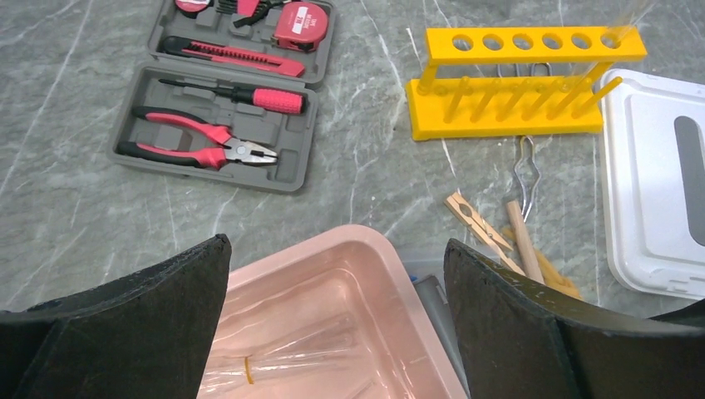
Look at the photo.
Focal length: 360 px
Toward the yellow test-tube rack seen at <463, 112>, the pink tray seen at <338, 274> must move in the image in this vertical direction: up.
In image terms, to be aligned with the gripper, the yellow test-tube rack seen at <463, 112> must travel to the left.
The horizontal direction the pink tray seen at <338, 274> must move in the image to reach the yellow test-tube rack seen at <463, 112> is right.
